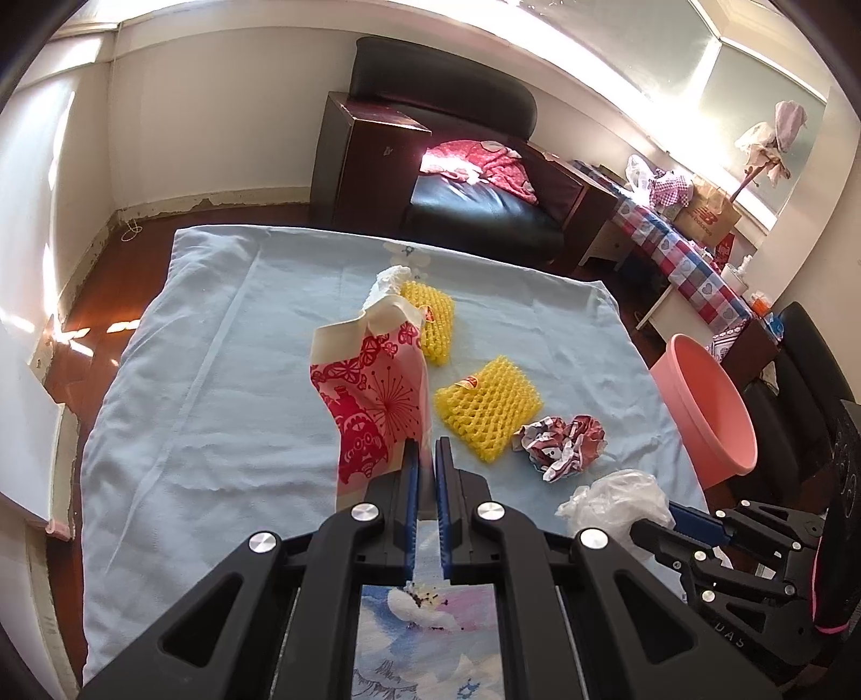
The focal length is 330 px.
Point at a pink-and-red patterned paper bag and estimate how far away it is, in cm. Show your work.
Location: (377, 388)
Endpoints: (326, 405), (428, 396)
Apparent size = sqrt((428 - 326)^2 + (405 - 396)^2) = 102 px
Actual size: about 3.7 cm
Depth = focal length * actual size / apparent size = 330 * 3.7 / 102 = 12.0 cm
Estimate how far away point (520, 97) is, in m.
1.005
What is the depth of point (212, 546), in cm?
12.9
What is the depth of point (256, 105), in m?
0.837
